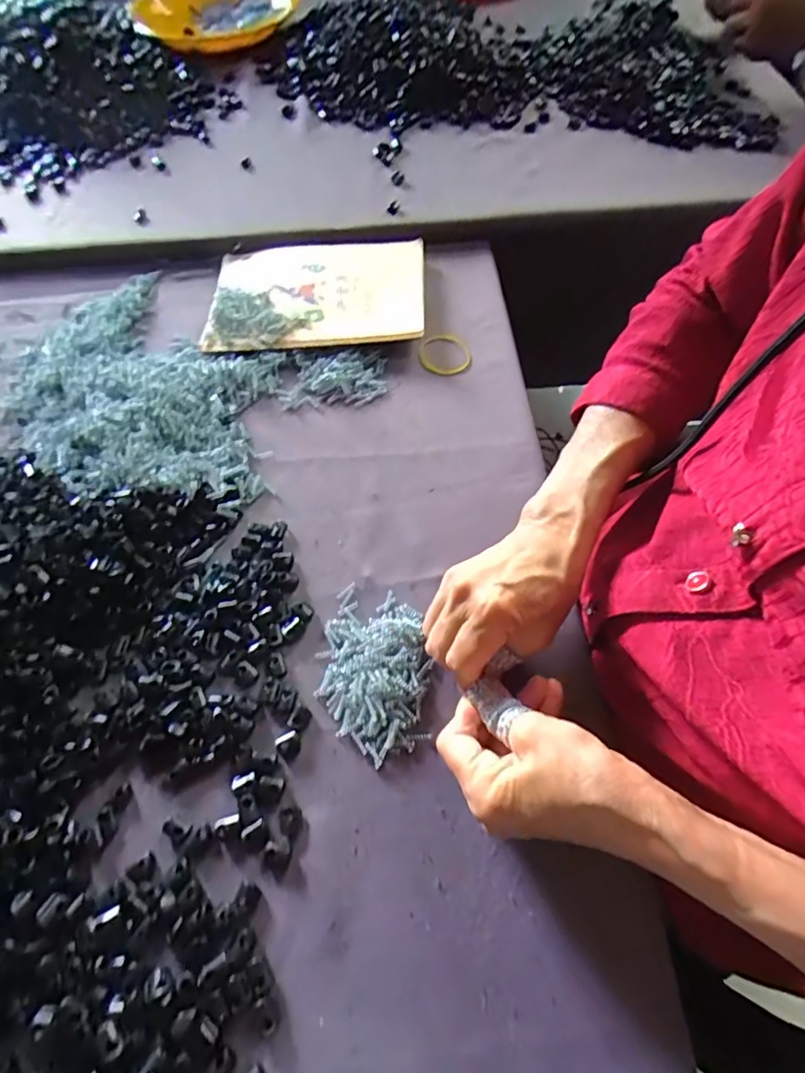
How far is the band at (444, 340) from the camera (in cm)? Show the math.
Opposite edges: (417, 355), (471, 355)
True size ≈ 5.0 cm
Apparent size = 471 - 417 = 54 px
Focal length ≈ 520 px
Distance from the camera = focal length * true size / apparent size = 520 * 5.0 / 54 = 48.1 cm
